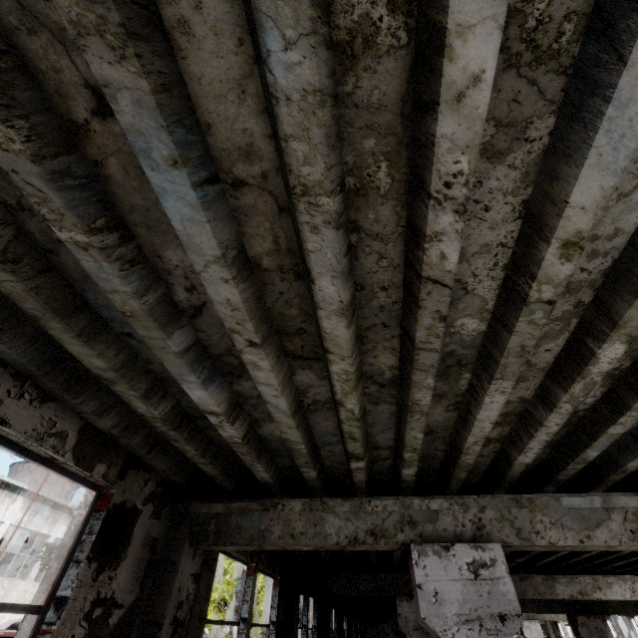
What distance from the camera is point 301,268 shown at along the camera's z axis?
5.52 ft

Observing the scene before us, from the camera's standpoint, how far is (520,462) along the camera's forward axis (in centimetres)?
304

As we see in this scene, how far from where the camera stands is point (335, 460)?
3.54 m

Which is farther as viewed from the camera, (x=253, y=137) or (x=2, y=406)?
(x=2, y=406)

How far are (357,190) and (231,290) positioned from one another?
29.8 inches

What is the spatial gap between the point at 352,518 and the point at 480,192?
3.33 m

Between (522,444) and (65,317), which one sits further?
(522,444)

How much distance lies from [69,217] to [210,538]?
140 inches

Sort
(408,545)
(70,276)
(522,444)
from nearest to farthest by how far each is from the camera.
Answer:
1. (70,276)
2. (522,444)
3. (408,545)

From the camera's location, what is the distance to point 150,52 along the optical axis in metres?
0.98

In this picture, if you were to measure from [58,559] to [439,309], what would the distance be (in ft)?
11.3

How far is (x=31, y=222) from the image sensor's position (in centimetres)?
153

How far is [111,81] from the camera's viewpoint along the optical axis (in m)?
0.99

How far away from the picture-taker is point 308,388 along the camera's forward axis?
8.23 feet

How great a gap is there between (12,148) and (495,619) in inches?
170

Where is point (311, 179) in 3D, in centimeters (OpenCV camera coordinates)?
(-3, -52, 119)

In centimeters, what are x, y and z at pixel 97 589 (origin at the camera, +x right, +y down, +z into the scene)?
(-180, 219, 258)

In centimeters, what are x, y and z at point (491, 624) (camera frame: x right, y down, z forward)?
(143, 253, 264)

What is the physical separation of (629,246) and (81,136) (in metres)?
2.46

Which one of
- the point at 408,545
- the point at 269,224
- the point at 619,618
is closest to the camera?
the point at 269,224

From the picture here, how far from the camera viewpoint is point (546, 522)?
311 cm

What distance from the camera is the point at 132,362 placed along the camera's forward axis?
223 cm
